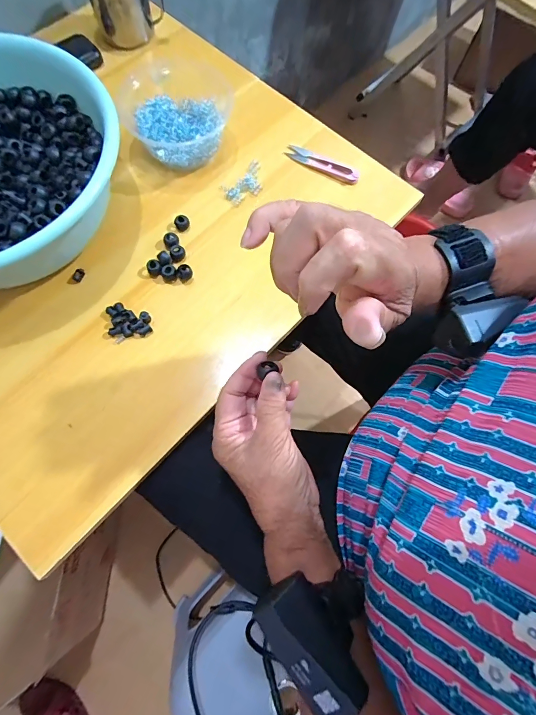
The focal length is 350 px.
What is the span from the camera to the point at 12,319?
0.391 m

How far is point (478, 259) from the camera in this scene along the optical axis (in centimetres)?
24.8

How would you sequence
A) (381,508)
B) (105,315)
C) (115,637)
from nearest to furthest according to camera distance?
(381,508) → (105,315) → (115,637)

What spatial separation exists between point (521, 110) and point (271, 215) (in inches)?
31.62

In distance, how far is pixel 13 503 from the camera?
1.087ft

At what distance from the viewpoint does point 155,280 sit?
40.5 cm

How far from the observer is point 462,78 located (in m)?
1.274

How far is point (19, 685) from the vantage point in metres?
0.478

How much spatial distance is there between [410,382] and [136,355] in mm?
281

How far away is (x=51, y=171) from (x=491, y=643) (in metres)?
0.481

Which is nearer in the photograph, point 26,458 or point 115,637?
point 26,458

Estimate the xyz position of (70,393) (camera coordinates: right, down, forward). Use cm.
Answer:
(-20.4, 3.8, 36.4)

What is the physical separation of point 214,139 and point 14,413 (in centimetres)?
37.7

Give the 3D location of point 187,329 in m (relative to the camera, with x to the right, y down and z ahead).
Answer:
(-0.090, -0.031, 0.398)

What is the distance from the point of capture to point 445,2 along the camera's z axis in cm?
78.0

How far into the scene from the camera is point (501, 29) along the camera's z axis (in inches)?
35.95

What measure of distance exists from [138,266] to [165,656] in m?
0.799

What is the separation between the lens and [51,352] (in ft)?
1.234

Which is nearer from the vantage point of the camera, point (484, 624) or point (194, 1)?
point (484, 624)

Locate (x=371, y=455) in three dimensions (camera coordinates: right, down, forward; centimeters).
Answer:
(8.9, 8.5, 30.2)

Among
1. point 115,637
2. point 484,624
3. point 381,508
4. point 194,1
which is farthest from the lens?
point 194,1

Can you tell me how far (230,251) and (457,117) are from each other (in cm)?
130.2

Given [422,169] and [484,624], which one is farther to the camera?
[422,169]
